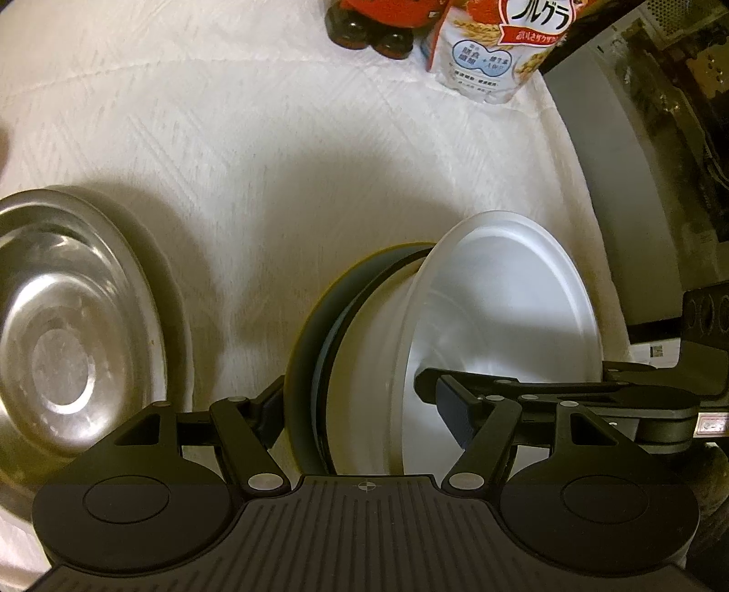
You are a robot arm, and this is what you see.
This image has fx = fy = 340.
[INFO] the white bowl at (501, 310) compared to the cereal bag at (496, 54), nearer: the white bowl
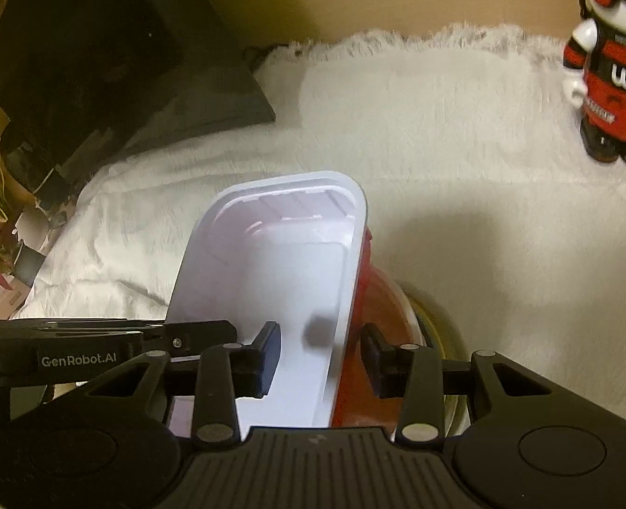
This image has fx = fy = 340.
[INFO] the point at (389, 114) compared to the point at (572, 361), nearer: the point at (572, 361)
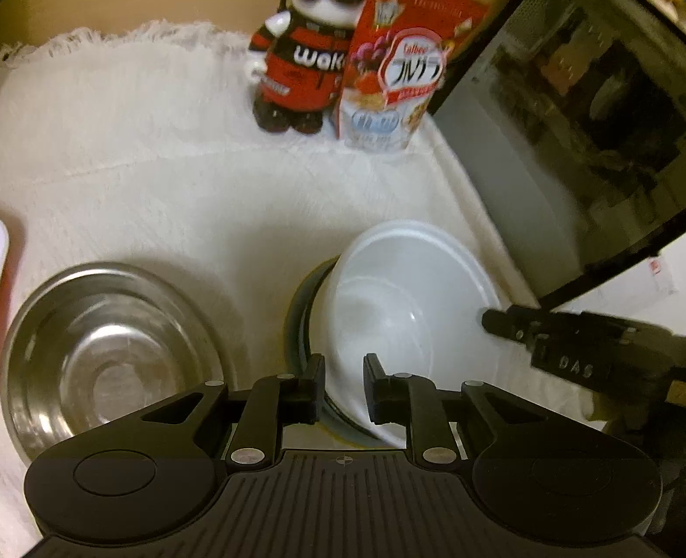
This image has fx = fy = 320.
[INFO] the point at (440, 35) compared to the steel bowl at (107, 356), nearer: the steel bowl at (107, 356)
